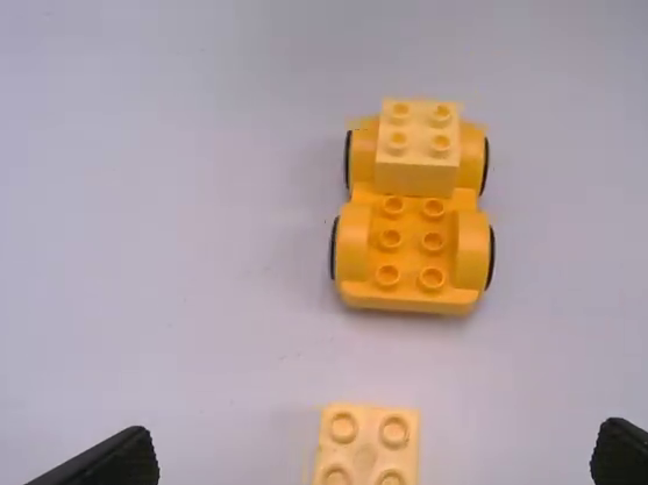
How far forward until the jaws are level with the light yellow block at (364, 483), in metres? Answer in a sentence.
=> Along the tool axis, the light yellow block at (364, 483) sits beyond the tool tip by 0.023 metres.
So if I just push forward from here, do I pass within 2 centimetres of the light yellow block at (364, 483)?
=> no
